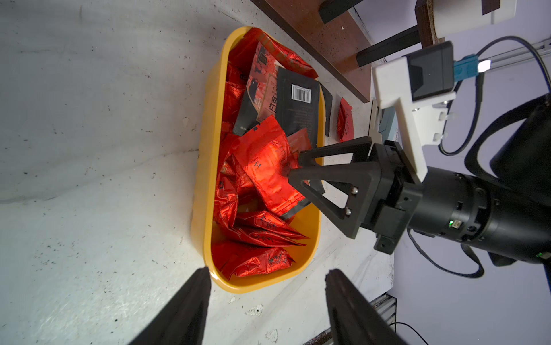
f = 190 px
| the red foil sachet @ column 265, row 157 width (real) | 51 millimetres |
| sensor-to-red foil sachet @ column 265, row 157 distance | 193 millimetres |
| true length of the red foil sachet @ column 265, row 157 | 102 millimetres |
